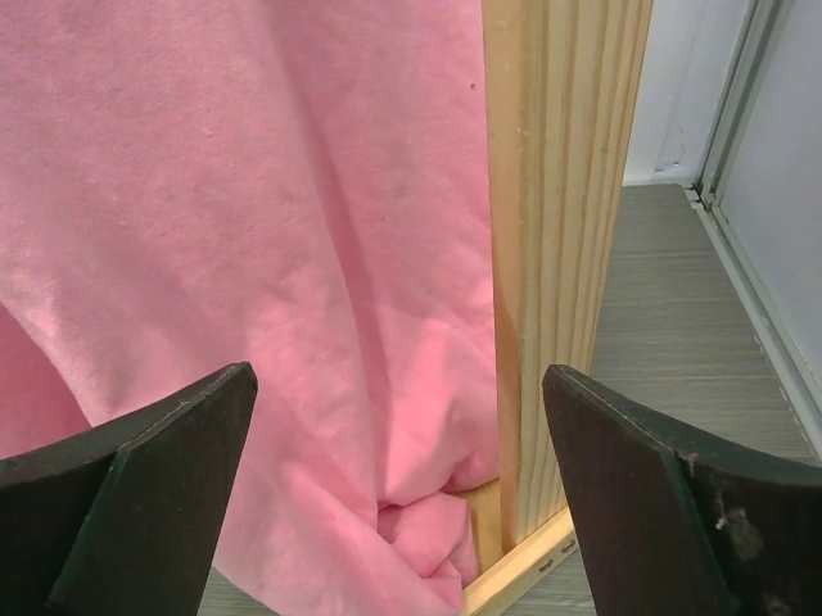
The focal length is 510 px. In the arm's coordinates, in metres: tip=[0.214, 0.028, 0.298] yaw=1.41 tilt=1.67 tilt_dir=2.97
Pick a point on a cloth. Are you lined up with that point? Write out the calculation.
Cloth: at (249, 179)
Where the gripper would land if lowered straight down: (452, 600)
Offset right in the picture ≈ -0.059 m
Offset up in the picture ≈ 0.094 m
Picture right, in the arm's axes = (cos(yaw), sin(yaw)) = (cos(1.41), sin(1.41)) = (0.160, 0.987)
Picture up, in the arm's axes = (-sin(yaw), cos(yaw)) = (-0.987, 0.160)
Move = offset right · picture right + offset up · picture up = -0.059 · (0.160, 0.987) + 0.094 · (-0.987, 0.160) = (-0.102, -0.043) m
Goal = tip + move = (0.214, 0.028) + (-0.102, -0.043) = (0.112, -0.015) m
Length of the move = √((-0.102)² + (-0.043)²) = 0.111 m
Lined up (within 0.02 m)? 0.111 ≥ 0.02, so no
